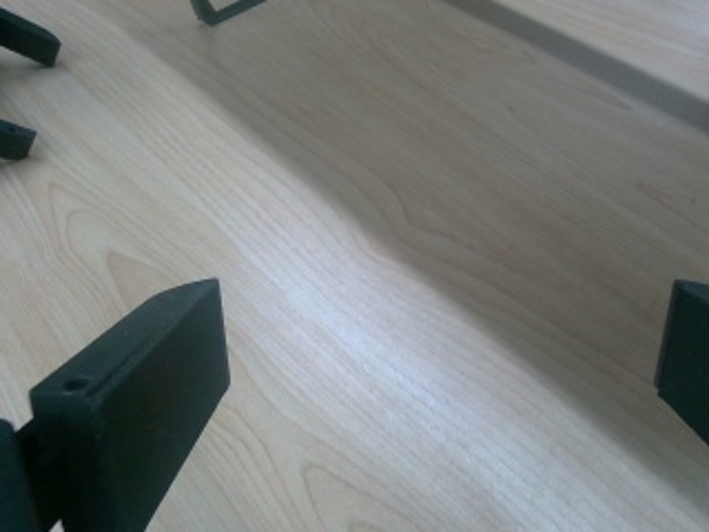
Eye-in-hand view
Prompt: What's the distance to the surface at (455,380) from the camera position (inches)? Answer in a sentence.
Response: From where the picture was taken, the surface at (455,380) is about 7.9 inches away.

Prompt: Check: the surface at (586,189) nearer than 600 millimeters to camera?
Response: Yep

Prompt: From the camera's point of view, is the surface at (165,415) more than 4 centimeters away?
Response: Yep

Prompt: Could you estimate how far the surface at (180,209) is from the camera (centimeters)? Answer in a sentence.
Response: The camera sees the surface at (180,209) at a depth of 26.9 centimeters.

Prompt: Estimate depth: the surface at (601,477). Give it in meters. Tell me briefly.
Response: The depth of the surface at (601,477) is 0.174 meters.

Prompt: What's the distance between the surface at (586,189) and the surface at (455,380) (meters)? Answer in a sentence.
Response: The segment joining the surface at (586,189) and the surface at (455,380) has a length of 0.129 meters.

